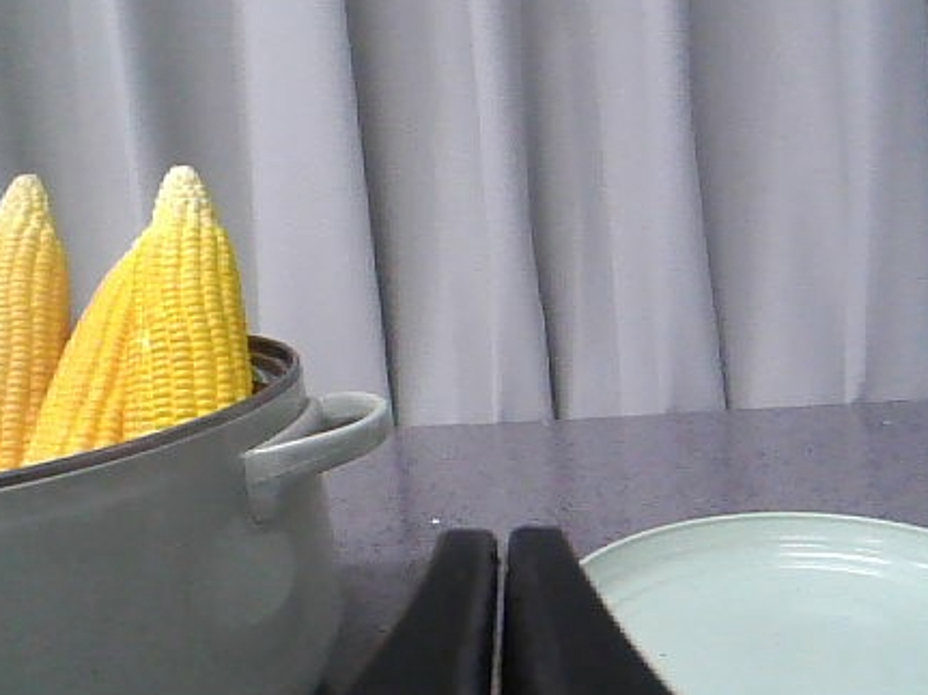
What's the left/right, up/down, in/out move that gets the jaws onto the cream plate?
5.6 inches right, 7.4 inches down and 9.3 inches forward
